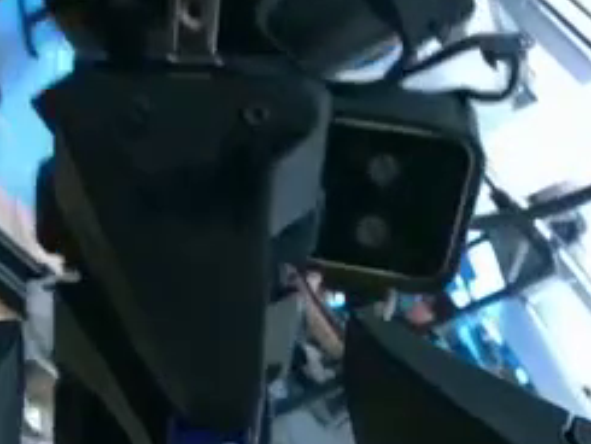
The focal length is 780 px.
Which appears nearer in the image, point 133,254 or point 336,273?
point 133,254

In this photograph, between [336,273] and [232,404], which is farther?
[336,273]

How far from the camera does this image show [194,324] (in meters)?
0.131

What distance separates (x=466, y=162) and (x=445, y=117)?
14 millimetres

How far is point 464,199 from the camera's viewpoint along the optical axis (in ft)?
0.722

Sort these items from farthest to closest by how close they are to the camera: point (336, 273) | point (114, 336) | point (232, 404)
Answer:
point (336, 273) → point (114, 336) → point (232, 404)

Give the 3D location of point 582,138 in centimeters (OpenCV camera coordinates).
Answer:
(138.4, -41.3, 427.5)

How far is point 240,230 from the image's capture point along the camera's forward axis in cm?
14.8

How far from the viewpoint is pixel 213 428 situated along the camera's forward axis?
0.124m

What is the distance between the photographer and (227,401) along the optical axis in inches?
4.85

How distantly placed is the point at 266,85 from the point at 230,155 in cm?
1.6

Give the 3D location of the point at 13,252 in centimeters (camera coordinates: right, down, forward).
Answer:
(-27.6, 2.9, 73.7)

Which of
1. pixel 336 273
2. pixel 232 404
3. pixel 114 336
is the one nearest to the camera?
pixel 232 404

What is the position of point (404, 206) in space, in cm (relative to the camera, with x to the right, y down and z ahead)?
(2.8, -0.4, 22.1)

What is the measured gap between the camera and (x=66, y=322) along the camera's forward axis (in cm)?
17.4

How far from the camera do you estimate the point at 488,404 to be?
0.286ft

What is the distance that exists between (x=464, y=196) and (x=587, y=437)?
0.143 metres

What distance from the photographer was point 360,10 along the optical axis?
0.840ft

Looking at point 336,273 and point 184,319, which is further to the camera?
point 336,273

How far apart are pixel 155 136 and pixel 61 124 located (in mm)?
20

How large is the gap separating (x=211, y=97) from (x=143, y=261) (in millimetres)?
41

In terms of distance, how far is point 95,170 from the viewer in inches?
5.96

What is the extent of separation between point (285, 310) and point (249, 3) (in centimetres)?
10.6
